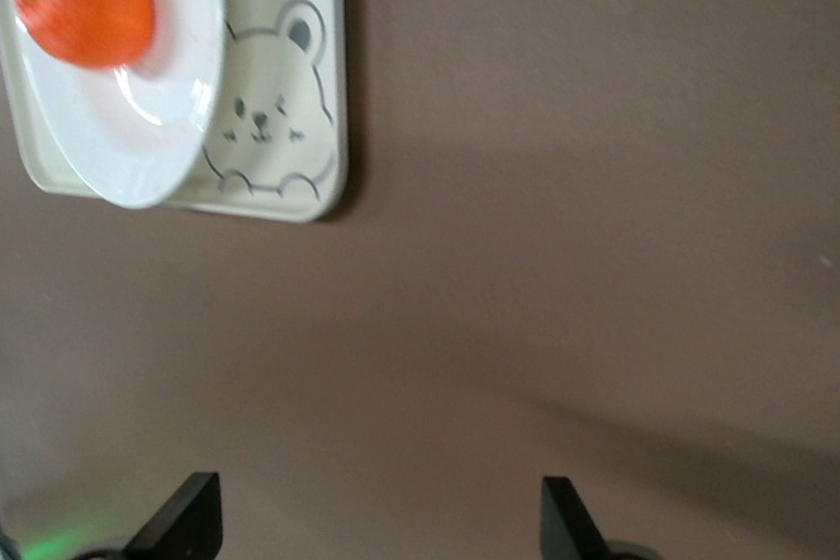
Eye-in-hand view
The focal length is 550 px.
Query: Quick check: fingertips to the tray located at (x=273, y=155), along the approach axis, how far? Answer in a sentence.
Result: The axial distance from the jaws to the tray located at (x=273, y=155) is 162 mm.
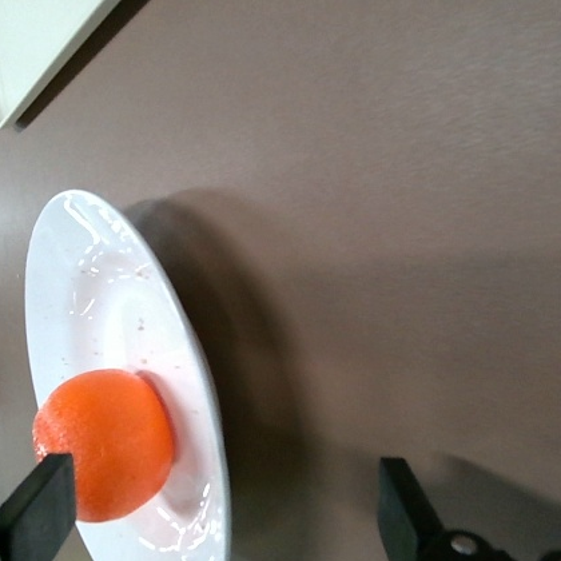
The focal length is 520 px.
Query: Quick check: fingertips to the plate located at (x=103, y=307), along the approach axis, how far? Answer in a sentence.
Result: The axial distance from the jaws to the plate located at (x=103, y=307) is 147 mm.
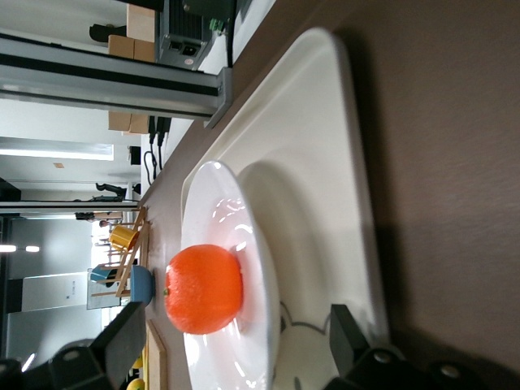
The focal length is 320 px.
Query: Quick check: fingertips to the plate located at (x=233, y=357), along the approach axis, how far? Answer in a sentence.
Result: The axial distance from the jaws to the plate located at (x=233, y=357) is 104 mm.
